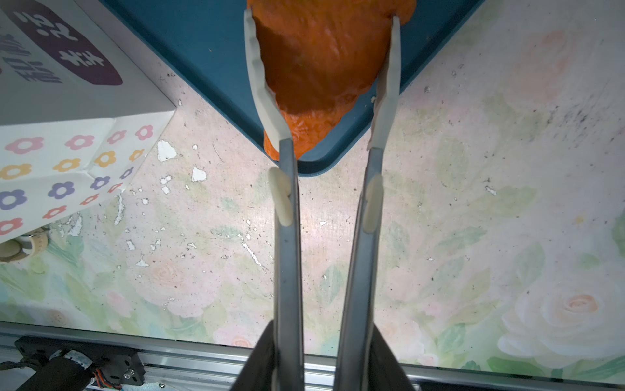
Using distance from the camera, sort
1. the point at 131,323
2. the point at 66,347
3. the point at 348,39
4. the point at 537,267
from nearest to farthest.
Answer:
the point at 348,39 → the point at 537,267 → the point at 131,323 → the point at 66,347

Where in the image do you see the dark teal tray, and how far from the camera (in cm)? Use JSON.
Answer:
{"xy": [209, 50], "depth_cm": 17.0}

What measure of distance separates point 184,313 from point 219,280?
83 mm

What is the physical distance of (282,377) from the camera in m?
0.068

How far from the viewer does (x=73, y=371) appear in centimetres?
31.5

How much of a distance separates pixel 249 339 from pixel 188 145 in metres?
0.239

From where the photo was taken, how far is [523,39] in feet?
0.497

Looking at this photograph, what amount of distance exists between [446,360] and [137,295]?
400 mm

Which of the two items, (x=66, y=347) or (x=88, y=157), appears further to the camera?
(x=66, y=347)

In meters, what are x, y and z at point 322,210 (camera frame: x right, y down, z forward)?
(0.005, 0.006, 0.214)

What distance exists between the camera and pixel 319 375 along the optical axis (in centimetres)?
29.9

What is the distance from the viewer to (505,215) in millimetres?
197

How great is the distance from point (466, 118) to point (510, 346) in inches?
9.93

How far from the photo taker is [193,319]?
11.50 inches

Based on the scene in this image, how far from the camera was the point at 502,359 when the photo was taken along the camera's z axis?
0.260 metres

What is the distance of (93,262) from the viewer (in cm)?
27.3

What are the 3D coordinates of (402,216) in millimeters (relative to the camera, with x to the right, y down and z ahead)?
(79, 10, 208)

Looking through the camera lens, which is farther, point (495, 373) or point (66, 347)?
point (66, 347)
